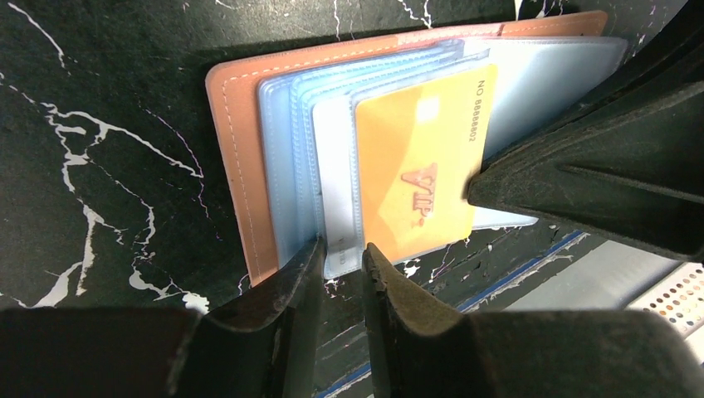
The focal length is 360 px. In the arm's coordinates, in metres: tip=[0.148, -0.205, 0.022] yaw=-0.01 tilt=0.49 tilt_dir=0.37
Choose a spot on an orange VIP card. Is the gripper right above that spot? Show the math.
Orange VIP card: pixel (419, 174)
Where the gripper would land: (339, 245)
Offset right in the picture ≈ 0.033 m
Offset up in the picture ≈ 0.027 m
Picture right, in the arm's axes = (cos(yaw), sin(yaw)) = (cos(-0.01), sin(-0.01)) = (1.000, -0.010)
Picture up, in the arm's axes = (-sin(yaw), cos(yaw)) = (0.010, 1.000)
Move = offset right · picture right + offset up · picture up = 0.033 · (1.000, -0.010) + 0.027 · (0.010, 1.000) = (0.033, 0.027) m
New position = tip + move = (0.148, -0.205) + (0.033, 0.027) = (0.181, -0.178) m
Distance to move = √(0.033² + 0.027²) = 0.043 m
Lined up (within 0.02 m)? 0.043 ≥ 0.02, so no
